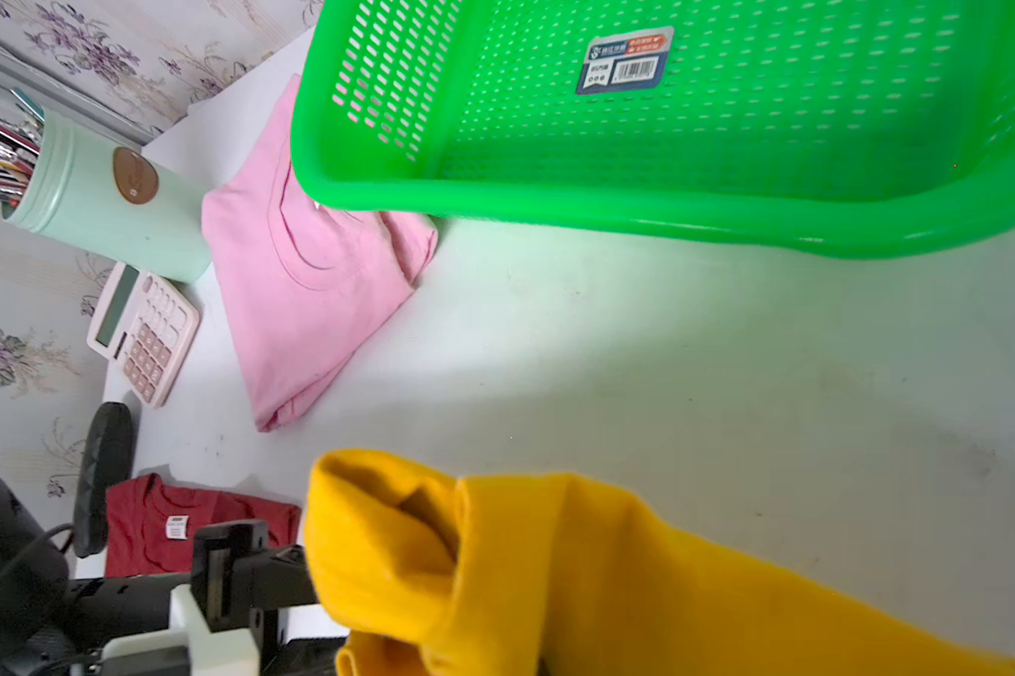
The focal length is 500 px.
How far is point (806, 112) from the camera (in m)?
0.241
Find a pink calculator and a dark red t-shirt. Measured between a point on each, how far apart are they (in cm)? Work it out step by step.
Pink calculator: pixel (145, 318), depth ~ 55.6 cm
Dark red t-shirt: pixel (145, 502), depth ~ 50.3 cm
Gap across the image ~ 18.2 cm
Depth gap = 55.6 - 50.3 = 5.3 cm
Distance = sqrt(gap across the image**2 + depth gap**2) = sqrt(18.2**2 + 5.3**2) = 19.0 cm
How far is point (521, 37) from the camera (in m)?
0.345
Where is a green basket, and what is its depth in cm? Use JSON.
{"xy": [888, 100], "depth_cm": 22.4}
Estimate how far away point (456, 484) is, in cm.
9.5
